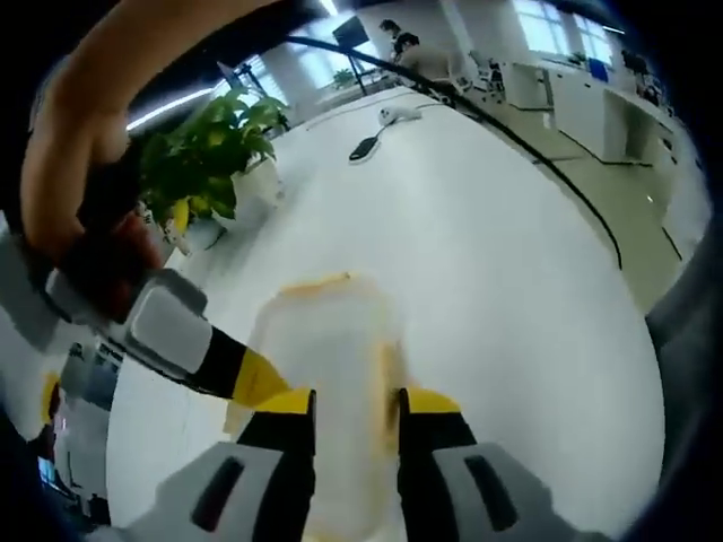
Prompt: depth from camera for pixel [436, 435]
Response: approximately 6.8 cm

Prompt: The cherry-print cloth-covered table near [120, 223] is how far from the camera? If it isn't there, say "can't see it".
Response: can't see it

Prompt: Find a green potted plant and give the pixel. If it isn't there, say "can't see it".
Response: [209, 169]

